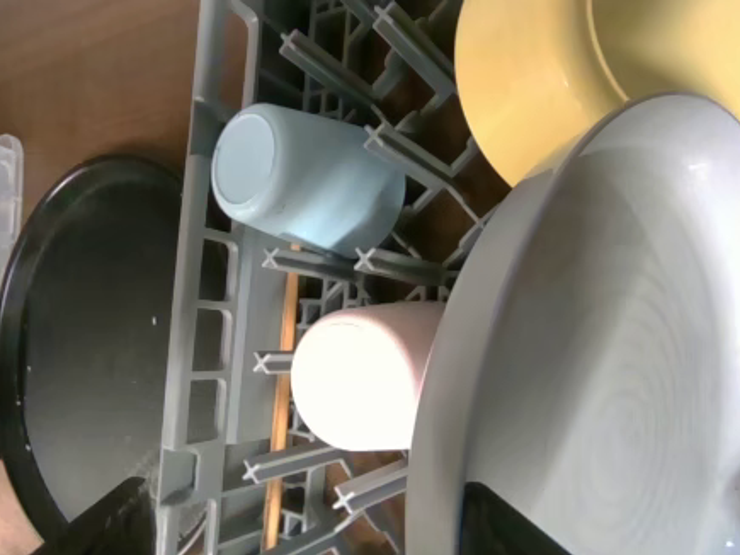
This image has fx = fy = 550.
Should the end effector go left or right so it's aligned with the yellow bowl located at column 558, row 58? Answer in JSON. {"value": "right"}
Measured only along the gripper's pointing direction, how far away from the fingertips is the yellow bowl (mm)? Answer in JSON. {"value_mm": 115}
